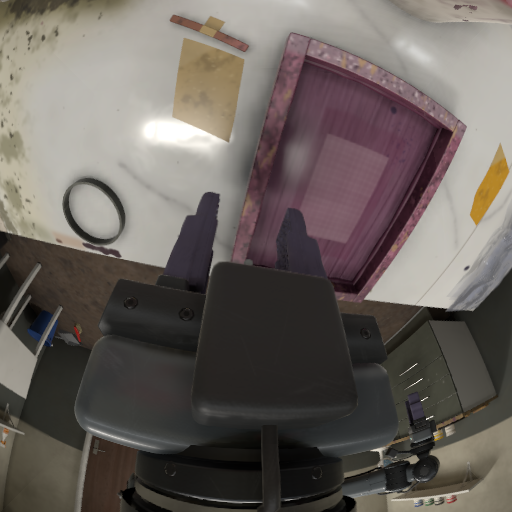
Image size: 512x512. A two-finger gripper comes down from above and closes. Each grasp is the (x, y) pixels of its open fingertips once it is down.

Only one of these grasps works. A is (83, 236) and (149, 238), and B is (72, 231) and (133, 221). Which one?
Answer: B

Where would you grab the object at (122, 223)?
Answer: [[66, 180], [122, 241]]

